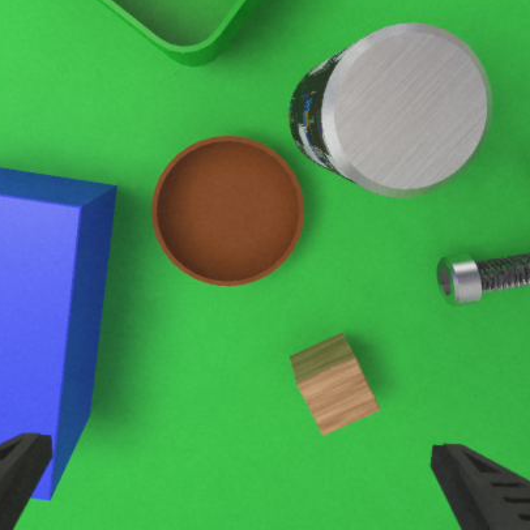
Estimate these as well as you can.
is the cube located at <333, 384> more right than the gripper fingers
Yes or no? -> Yes.
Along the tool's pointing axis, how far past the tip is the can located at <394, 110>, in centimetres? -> Roughly 12.0 centimetres.
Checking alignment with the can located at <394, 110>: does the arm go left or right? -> Right.
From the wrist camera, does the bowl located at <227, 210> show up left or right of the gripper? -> Left.
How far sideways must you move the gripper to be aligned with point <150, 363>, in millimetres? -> Left: 62 millimetres.
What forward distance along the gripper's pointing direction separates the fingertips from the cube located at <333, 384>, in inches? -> Roughly 7.8 inches.
